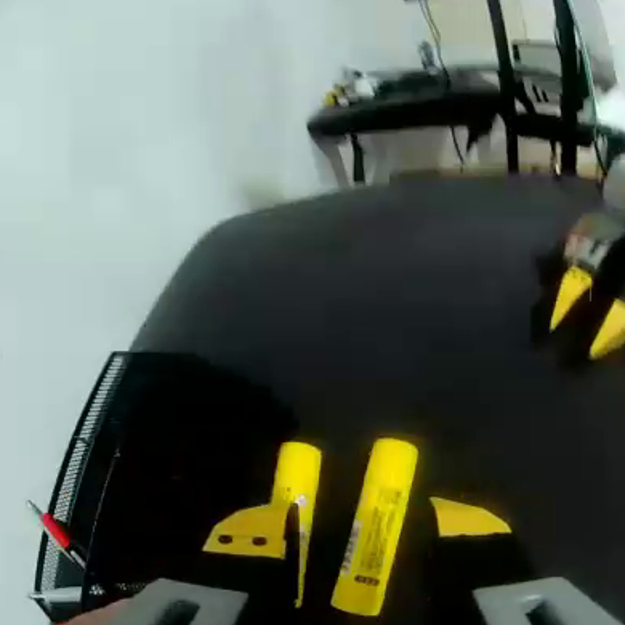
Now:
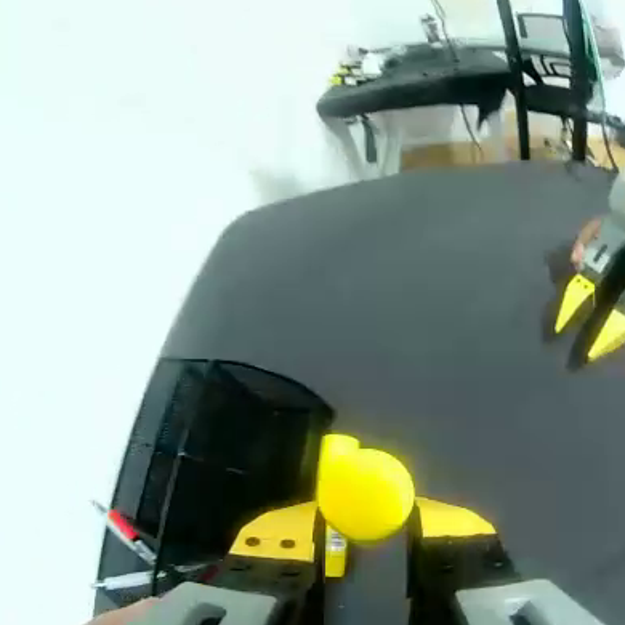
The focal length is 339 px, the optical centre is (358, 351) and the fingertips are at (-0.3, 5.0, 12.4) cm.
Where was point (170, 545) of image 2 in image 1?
[103, 558]
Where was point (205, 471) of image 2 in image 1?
[144, 479]
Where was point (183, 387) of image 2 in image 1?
[129, 385]
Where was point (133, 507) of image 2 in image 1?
[68, 513]
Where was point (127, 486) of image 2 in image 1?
[65, 490]
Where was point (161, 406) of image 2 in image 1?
[105, 405]
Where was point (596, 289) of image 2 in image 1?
[593, 283]
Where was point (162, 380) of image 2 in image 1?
[111, 378]
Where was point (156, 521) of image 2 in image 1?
[89, 530]
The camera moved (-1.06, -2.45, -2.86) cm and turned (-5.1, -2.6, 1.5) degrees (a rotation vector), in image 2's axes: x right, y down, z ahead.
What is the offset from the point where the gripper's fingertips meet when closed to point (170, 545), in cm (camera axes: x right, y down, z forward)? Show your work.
In image 1: (103, 558)
Lens distortion: too large to triangulate
Estimated depth ~ 18.4 cm
Right of the camera ~ -13.4 cm
Down from the camera ~ 13.7 cm
From the fingertips = (right, down, depth) - fingertips = (-13.4, 13.7, 18.4) - (-0.3, 5.0, 12.4) = (-13.1, 8.7, 6.0) cm
Between the fingers? no
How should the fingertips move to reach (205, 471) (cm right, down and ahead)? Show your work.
In image 1: (144, 479)
Lens distortion: too large to triangulate
Estimated depth ~ 22.7 cm
Right of the camera ~ -11.6 cm
Down from the camera ~ 9.1 cm
From the fingertips = (right, down, depth) - fingertips = (-11.6, 9.1, 22.7) - (-0.3, 5.0, 12.4) = (-11.3, 4.1, 10.3) cm
Between the fingers? no
